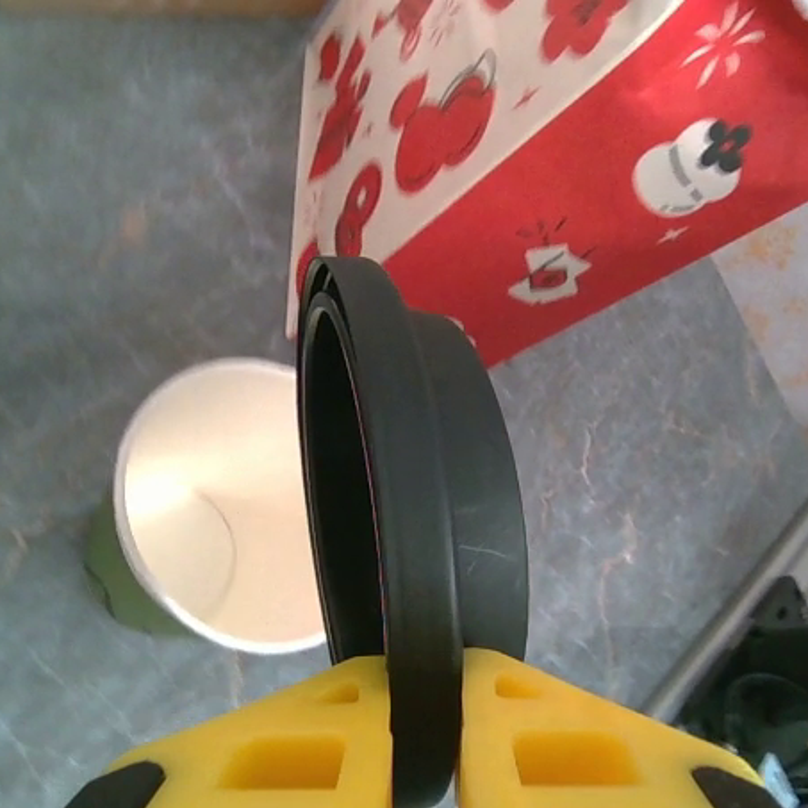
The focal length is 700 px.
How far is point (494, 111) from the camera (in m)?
0.251
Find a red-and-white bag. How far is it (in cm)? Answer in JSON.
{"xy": [532, 156], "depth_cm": 24.2}
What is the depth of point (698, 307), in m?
0.645
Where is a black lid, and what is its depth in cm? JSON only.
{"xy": [409, 459], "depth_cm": 7.9}
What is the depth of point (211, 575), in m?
0.296
